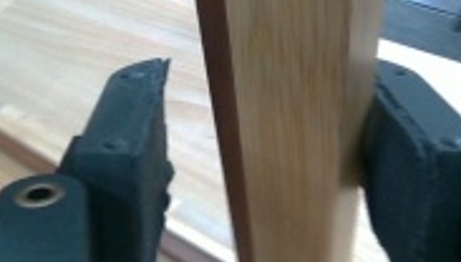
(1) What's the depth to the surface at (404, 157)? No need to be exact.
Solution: 79 mm
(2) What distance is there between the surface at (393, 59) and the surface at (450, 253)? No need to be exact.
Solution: 309 mm
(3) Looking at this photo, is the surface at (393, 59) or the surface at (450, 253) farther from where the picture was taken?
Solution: The surface at (393, 59)
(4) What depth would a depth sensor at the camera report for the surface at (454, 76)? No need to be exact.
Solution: 355 mm
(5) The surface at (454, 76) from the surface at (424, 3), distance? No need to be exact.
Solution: 1407 mm
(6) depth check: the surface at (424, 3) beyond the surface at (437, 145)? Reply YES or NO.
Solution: YES
